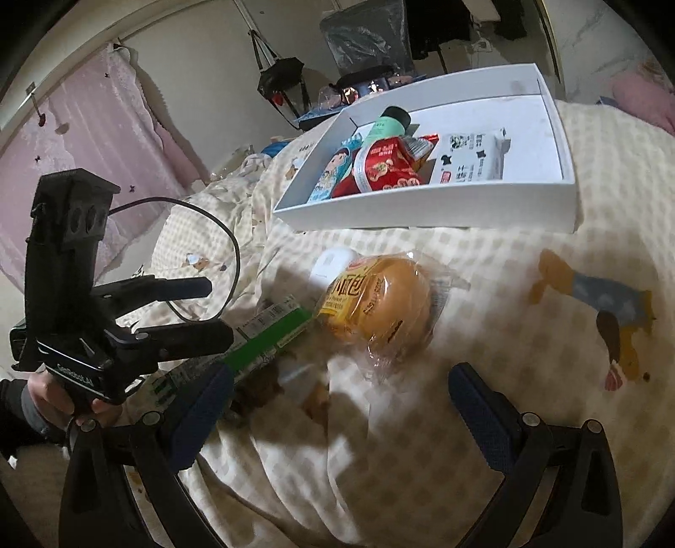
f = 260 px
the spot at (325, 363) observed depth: 6.5 inches
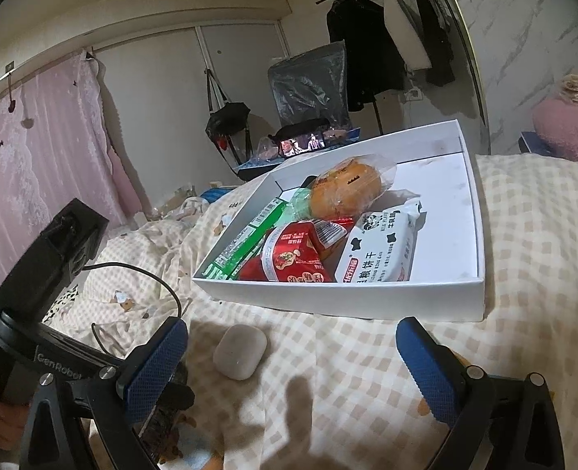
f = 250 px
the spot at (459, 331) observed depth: 3.9 inches
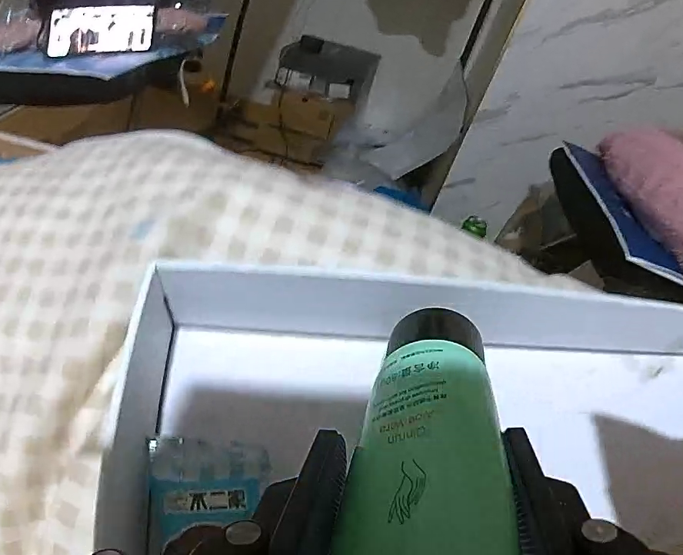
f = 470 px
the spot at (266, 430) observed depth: 6.0 inches
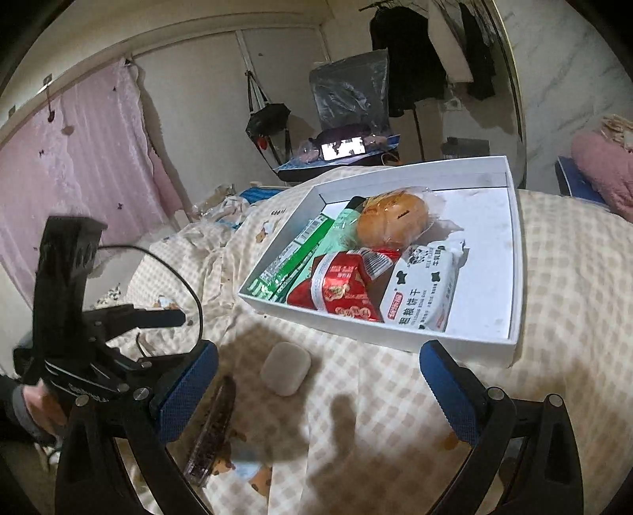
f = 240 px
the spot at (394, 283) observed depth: 7.1 inches
